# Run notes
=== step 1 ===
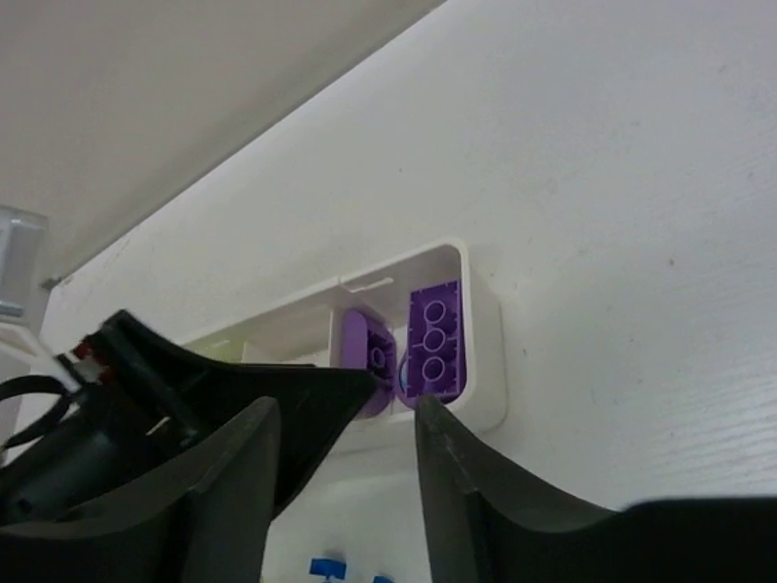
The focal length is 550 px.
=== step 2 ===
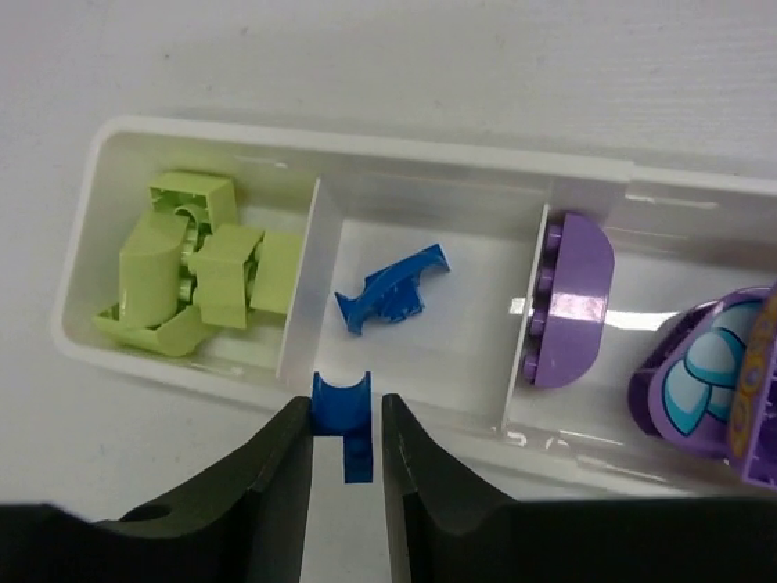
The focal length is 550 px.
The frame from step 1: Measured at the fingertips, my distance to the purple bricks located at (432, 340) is 14.6 centimeters.
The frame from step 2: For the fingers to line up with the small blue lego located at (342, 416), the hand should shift 0.1 centimeters left.
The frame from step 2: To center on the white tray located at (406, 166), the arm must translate right.
